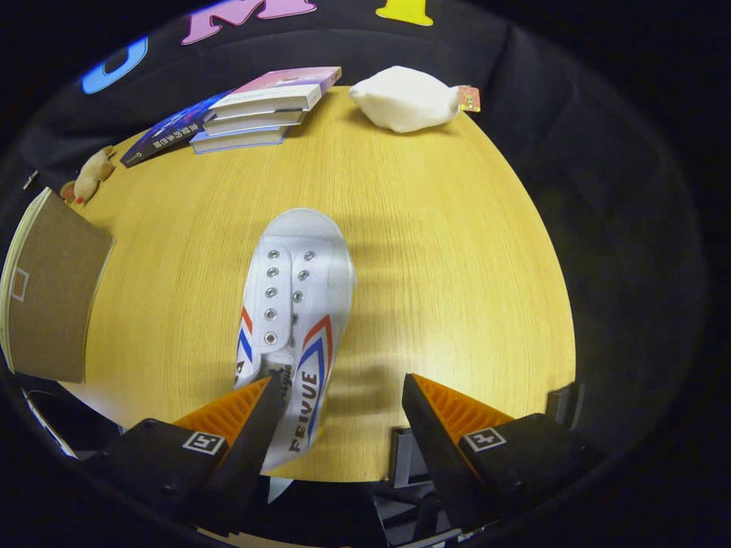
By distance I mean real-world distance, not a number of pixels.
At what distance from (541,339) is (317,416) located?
218mm

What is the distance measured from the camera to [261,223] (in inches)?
9.97

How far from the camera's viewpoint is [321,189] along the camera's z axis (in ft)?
0.914

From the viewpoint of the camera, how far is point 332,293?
0.608 feet

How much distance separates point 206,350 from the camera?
0.608 ft

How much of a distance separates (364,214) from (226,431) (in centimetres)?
24.6

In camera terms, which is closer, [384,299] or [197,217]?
[384,299]

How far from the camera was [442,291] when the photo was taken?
0.715 ft

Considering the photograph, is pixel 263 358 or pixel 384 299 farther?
pixel 384 299

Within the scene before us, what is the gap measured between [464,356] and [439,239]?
0.434 feet

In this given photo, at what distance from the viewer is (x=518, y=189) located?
0.297m

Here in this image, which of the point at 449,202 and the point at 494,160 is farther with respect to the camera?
the point at 494,160

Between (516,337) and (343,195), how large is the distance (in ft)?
0.822

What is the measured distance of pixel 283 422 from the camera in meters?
0.136

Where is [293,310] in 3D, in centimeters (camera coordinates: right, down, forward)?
(-5.3, 3.0, 17.6)

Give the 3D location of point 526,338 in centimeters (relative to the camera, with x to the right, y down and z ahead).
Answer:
(15.6, 6.8, 19.6)

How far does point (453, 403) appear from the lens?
0.330ft
